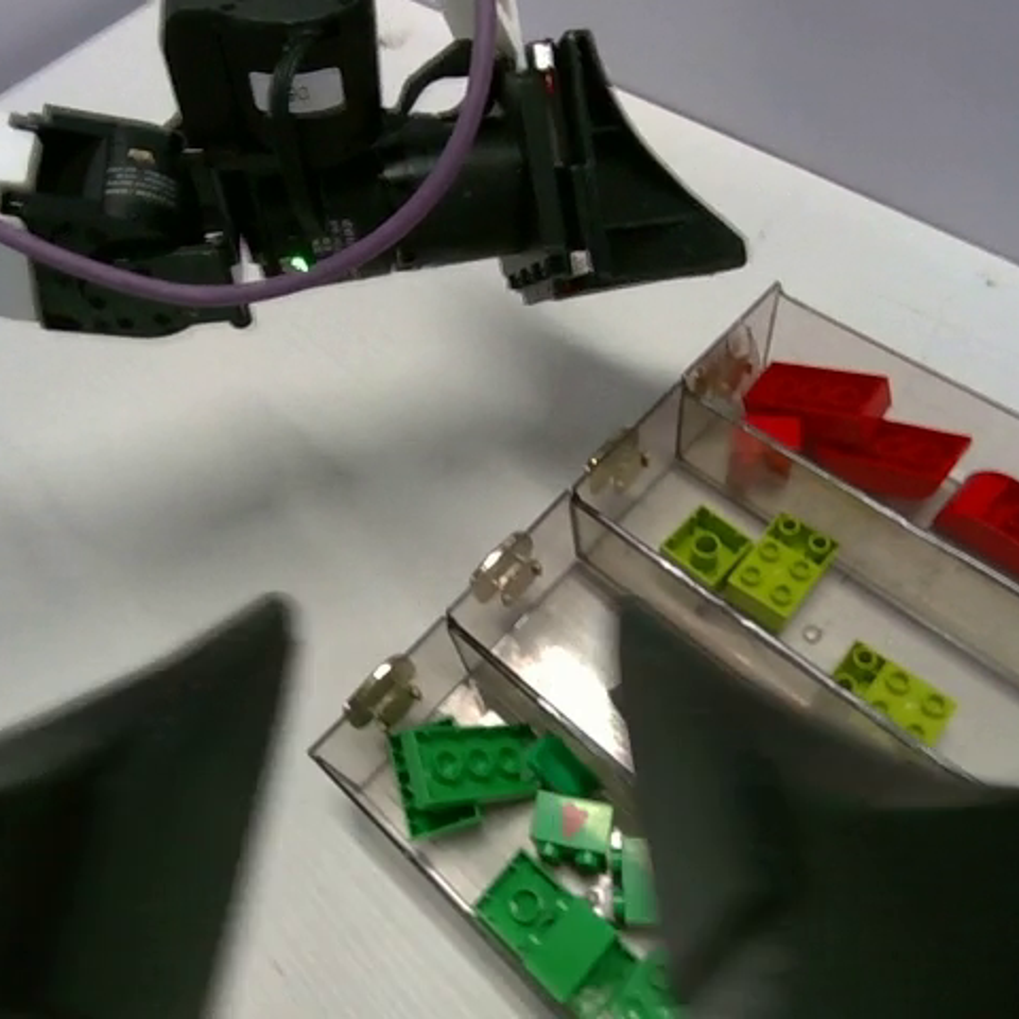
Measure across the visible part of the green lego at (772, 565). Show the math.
Real span ≈ 3.1 cm
Edges: (752, 550), (809, 591)
Apparent span = √((809 - 752)² + (591 - 550)²) = 70 px
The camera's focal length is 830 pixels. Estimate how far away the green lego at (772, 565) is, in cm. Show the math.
Depth = focal length · real span / apparent span = 830 · 3.1 / 70 = 36.8 cm
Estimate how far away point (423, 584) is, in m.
0.437
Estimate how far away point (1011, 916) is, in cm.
4.5
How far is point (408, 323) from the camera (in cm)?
53.1
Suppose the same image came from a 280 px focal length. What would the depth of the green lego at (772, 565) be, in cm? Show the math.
Depth = focal length · real span / apparent span = 280 · 3.1 / 70 = 12.4 cm
